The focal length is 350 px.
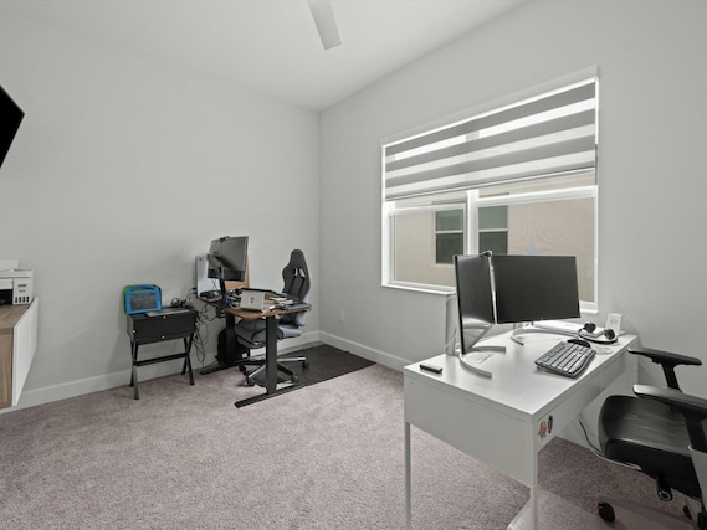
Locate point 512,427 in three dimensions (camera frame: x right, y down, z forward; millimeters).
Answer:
(547, 561, 1205)

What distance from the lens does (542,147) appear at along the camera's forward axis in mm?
2540

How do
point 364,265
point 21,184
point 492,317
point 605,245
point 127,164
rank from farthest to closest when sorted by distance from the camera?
1. point 364,265
2. point 127,164
3. point 21,184
4. point 605,245
5. point 492,317

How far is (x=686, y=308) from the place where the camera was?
1974mm

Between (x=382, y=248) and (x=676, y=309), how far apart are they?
240 centimetres

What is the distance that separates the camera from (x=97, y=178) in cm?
305

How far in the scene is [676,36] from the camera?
1.97 meters

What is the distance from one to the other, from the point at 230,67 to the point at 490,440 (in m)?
3.88

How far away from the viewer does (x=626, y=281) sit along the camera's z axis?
2.18m

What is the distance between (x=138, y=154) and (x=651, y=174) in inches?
158

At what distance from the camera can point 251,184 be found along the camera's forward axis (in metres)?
4.03

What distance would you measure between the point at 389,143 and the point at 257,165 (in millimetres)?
1568

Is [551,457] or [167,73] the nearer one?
[551,457]

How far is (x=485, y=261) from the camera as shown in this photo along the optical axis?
1878 mm

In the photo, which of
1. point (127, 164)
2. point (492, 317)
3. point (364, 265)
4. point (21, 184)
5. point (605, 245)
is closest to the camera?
point (492, 317)

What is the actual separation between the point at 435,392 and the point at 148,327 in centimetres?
256

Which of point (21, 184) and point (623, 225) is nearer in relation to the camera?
point (623, 225)

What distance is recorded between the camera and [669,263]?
202 cm

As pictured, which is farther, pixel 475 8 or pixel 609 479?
pixel 475 8

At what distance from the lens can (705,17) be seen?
6.17 ft

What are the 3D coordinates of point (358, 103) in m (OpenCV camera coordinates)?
(0.05, -1.89, 4.04)

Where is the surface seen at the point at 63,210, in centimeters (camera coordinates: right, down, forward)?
(-247, -47, 290)

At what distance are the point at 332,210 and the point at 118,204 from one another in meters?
2.30
